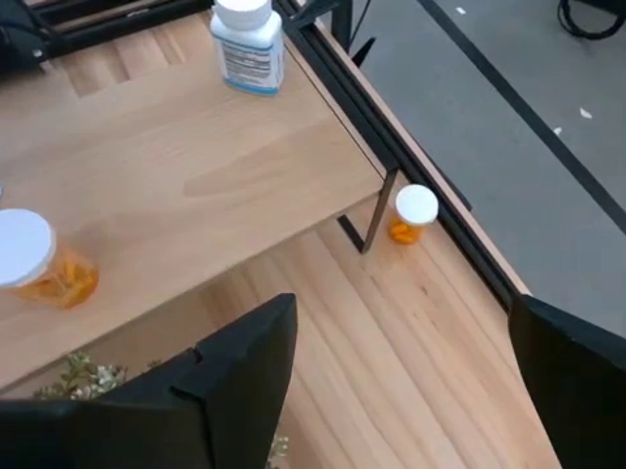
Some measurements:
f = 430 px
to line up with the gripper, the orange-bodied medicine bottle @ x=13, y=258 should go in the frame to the right.
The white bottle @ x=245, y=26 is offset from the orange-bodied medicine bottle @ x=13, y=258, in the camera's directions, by 10 cm right, 17 cm up and 9 cm forward.
